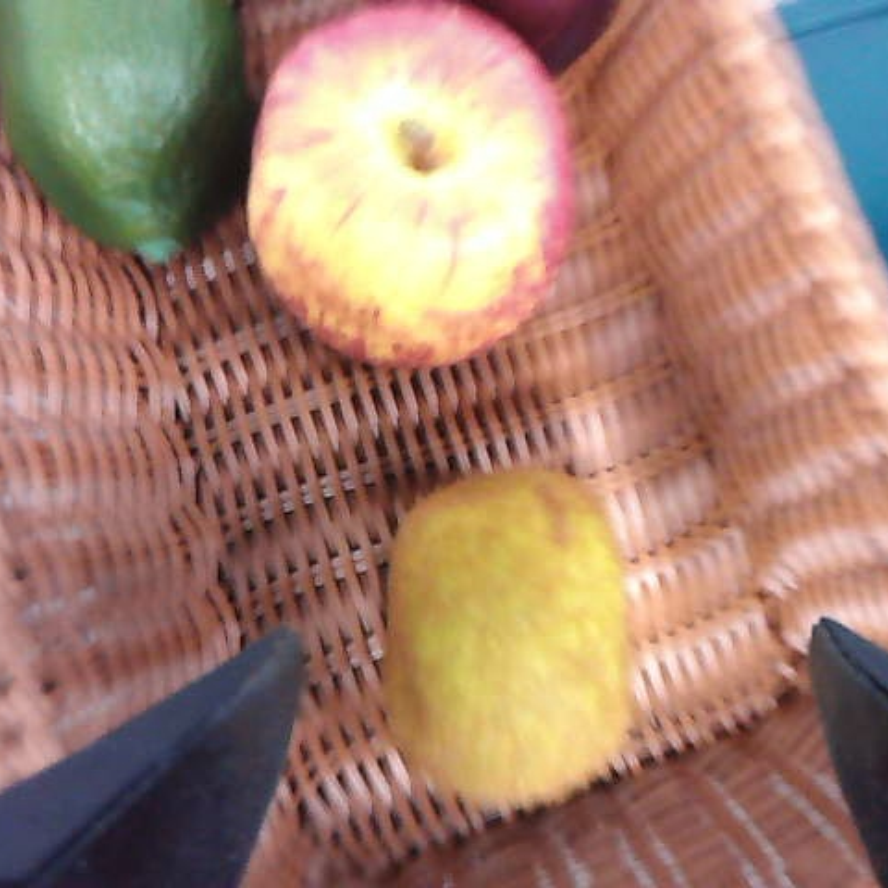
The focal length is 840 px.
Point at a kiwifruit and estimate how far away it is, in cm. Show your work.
Position in the image: (505, 628)
Edge pixels: (492, 473), (520, 807)
Apparent size = sqrt((520 - 492)^2 + (807 - 473)^2) = 335 px
Actual size: about 6.8 cm
Depth = focal length * actual size / apparent size = 840 * 6.8 / 335 = 17.1 cm
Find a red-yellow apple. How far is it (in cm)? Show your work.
Position in the image: (413, 174)
Edge pixels: (250, 183), (570, 183)
Apparent size = 570 - 250 = 320 px
Actual size: about 6.4 cm
Depth = focal length * actual size / apparent size = 840 * 6.4 / 320 = 16.8 cm
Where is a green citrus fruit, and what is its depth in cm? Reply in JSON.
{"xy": [113, 113], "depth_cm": 17.9}
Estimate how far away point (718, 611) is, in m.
0.222
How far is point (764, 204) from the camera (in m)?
0.191
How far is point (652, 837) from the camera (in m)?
0.195
